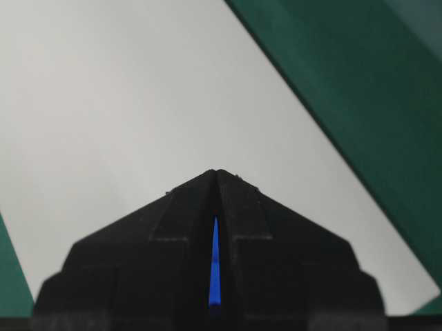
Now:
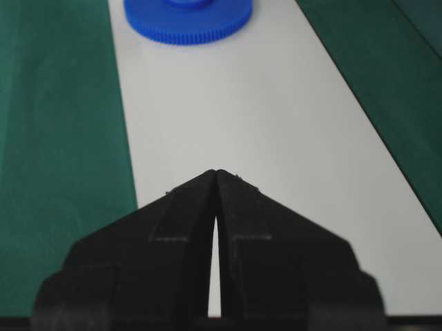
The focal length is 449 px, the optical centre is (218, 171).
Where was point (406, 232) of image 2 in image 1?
[259, 134]
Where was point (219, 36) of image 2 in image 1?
out of view
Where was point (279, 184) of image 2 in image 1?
[127, 117]
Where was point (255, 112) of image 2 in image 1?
[86, 43]
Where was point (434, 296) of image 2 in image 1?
[293, 191]
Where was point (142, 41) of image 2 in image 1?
out of view
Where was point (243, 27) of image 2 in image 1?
out of view
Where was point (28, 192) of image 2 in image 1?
out of view
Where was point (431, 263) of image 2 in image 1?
[287, 158]
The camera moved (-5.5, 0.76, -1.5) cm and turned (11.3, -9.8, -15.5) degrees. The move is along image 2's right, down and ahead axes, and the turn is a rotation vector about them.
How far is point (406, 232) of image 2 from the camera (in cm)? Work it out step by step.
Match in image 1: (259, 134)
Lens distortion: small
Corrected for the turn = (259, 134) rotated by (-11.3, 9.8, 15.5) degrees = (335, 246)
Disparity in x = 335 - 406 = -71 px
Pixels from centre = 335 - 218 = 117 px
Depth = (focal length * move right - pixels from centre * move ahead) / disparity = (449 * (-5.5) - 117 * (-1.5)) / (-71) = (-2469.5 - (-175.5)) / (-71) = -2294 / (-71) = 32.3 cm
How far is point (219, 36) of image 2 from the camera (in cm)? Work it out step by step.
Match in image 1: out of view, so can't triangulate
Estimated depth ~ 48.0 cm
